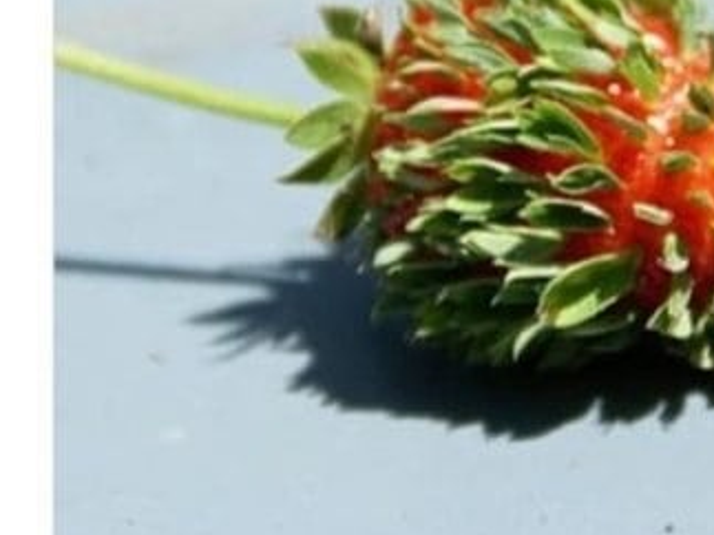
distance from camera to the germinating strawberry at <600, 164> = 10 in
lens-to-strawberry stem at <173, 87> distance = 11 in
